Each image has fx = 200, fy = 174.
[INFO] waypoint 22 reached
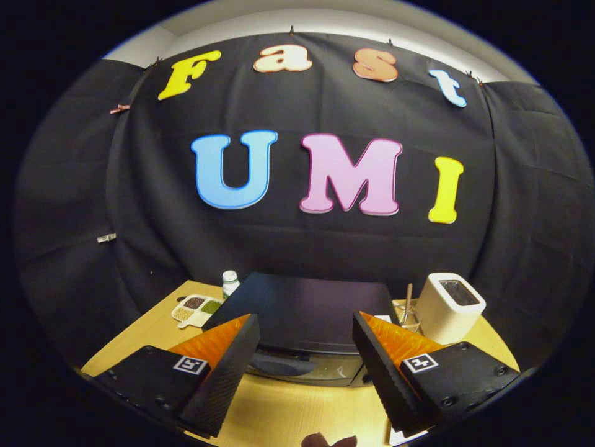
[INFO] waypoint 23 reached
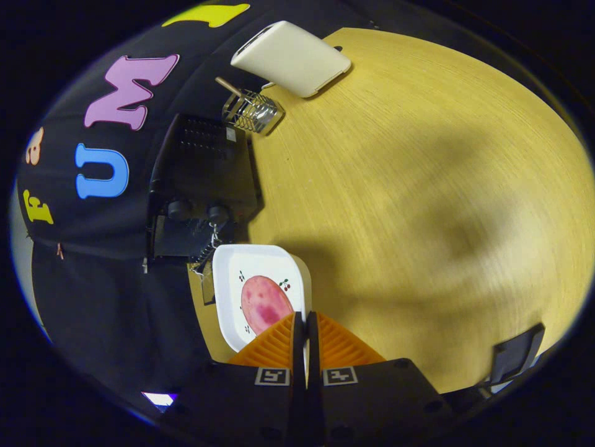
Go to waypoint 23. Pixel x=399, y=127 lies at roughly 17.6 centimetres from the camera.
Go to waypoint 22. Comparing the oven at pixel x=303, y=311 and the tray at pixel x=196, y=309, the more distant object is the tray.
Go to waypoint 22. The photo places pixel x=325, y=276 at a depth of 76.0 centimetres.
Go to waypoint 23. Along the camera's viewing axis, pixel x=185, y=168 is 26.7 centimetres out.
